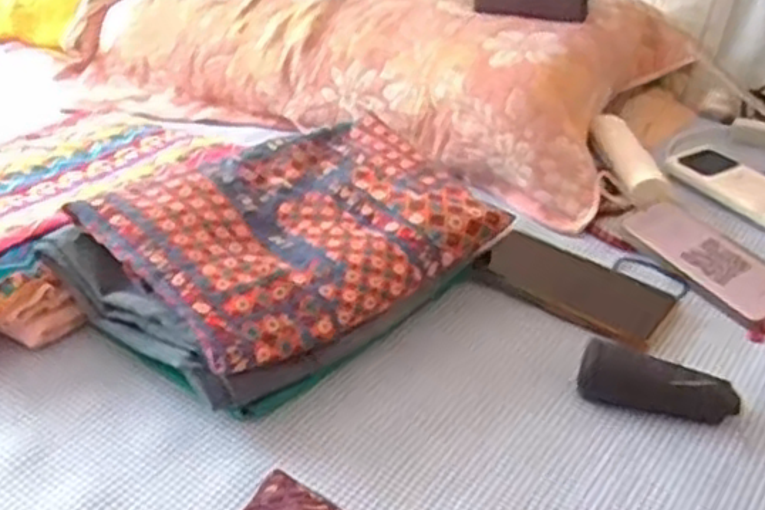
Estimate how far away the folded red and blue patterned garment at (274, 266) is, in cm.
71.3
